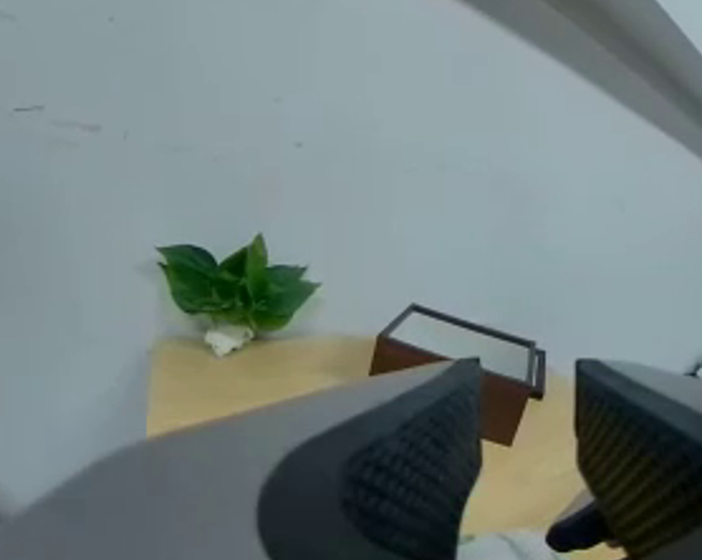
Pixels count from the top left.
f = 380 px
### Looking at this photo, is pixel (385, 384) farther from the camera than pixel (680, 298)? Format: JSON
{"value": false}

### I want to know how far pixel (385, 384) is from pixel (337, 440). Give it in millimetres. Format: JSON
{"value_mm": 29}

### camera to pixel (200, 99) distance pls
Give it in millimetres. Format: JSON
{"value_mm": 499}

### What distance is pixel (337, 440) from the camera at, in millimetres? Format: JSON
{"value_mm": 85}

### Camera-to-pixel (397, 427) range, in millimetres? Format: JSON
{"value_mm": 89}

